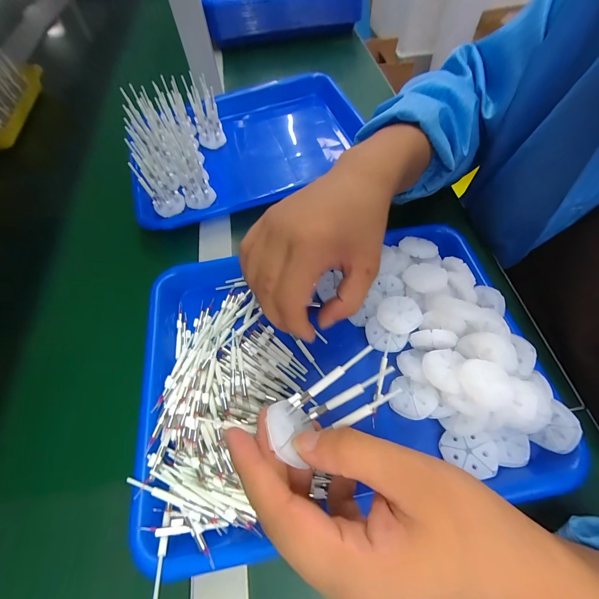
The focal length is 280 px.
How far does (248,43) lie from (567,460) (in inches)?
31.80

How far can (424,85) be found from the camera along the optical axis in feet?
0.88

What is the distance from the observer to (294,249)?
18.5 centimetres

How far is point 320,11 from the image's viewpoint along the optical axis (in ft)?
1.84

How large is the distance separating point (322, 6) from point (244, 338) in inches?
26.98

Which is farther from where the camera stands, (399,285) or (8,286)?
(8,286)

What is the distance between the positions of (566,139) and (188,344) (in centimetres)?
36.2

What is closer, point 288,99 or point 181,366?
point 181,366

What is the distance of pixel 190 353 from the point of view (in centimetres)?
25.9

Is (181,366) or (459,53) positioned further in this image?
(459,53)

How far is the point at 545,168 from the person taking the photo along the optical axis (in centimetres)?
23.6

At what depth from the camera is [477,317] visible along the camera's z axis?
242mm

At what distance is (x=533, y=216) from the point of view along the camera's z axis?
256 millimetres

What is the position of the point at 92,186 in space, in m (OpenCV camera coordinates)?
(-0.498, -0.273, 0.676)

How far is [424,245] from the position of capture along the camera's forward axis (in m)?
0.29

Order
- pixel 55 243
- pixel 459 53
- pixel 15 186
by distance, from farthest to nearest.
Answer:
pixel 55 243 → pixel 15 186 → pixel 459 53

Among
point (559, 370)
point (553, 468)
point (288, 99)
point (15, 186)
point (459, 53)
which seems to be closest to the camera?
point (553, 468)

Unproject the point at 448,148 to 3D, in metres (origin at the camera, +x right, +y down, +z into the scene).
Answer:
(0.136, -0.138, 0.256)

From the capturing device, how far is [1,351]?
617 millimetres

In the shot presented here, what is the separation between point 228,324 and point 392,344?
158 millimetres

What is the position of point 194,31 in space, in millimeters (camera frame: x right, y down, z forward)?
(-198, -503, 527)

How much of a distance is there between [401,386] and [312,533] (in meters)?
0.15

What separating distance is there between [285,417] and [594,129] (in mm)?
293
